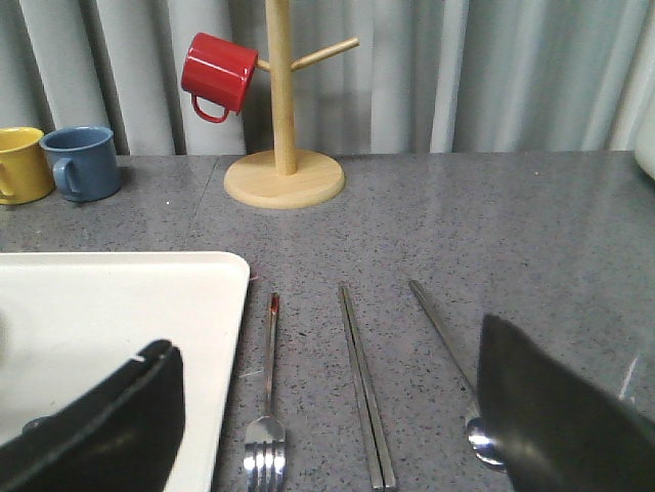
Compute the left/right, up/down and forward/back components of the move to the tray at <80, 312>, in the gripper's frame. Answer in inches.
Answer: In the end effector's own frame, reaching the tray at <80, 312> takes a move of 8.1in to the left, 5.4in down and 10.7in forward.
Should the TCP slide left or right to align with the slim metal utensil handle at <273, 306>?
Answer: My answer: left.
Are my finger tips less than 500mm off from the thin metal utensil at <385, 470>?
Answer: Yes.
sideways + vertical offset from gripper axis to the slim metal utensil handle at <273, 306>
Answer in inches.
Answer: Move the gripper 1.9in to the left and 5.3in down.
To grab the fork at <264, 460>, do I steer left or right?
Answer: The answer is left.
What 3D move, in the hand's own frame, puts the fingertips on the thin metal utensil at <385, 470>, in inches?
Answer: Using the gripper's own axes, the move from the fingertips to the thin metal utensil at <385, 470> is 1.3in to the right, 6.5in down and 5.3in forward.
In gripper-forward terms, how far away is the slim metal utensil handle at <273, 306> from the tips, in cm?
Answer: Approx. 27.6cm.
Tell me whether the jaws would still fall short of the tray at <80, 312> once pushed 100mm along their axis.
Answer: Yes.
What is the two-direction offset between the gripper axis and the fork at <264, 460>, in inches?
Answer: To line the gripper up with the fork at <264, 460> in its own frame, it should move 1.6in to the left and 6.4in down.
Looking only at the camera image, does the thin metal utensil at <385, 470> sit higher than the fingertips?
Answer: No.
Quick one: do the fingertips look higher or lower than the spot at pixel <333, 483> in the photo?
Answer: In the photo, the fingertips appear higher than the spot at pixel <333, 483>.
